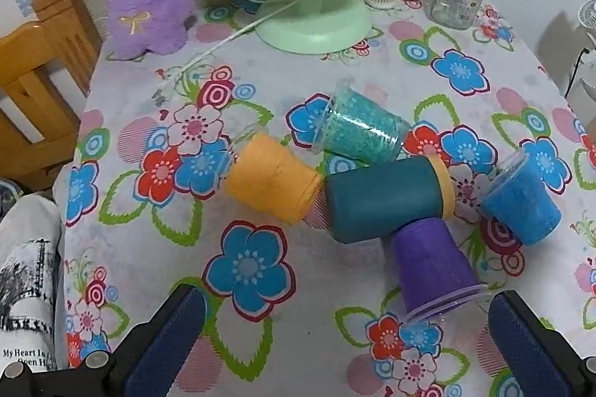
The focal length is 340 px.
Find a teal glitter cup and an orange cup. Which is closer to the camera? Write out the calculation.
Teal glitter cup: at (363, 129), depth: about 31.7 cm
Orange cup: at (270, 185), depth: about 28.4 cm
Compare the depths: 28.4 < 31.7
Closer: orange cup
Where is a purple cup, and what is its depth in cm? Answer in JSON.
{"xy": [433, 266], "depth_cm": 25.4}
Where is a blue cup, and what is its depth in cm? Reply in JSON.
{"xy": [522, 199], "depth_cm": 29.5}
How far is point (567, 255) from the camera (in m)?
0.331
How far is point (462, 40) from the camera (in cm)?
48.4
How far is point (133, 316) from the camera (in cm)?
26.8
